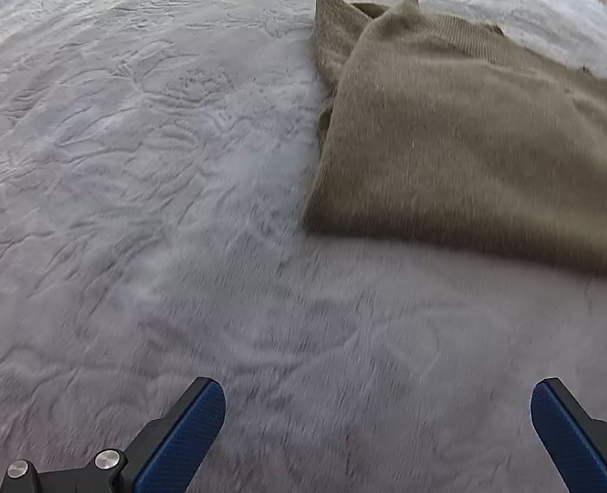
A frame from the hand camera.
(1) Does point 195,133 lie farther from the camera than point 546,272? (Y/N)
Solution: Y
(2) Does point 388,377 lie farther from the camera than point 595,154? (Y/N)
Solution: N
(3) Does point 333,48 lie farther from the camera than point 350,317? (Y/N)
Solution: Y
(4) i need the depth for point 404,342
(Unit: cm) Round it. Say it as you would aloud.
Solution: Thirteen centimetres
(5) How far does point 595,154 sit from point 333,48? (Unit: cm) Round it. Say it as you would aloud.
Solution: Nineteen centimetres
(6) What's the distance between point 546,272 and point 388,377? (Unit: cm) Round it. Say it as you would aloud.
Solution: Ten centimetres
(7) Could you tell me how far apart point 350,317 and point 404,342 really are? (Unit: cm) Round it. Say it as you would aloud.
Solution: Two centimetres
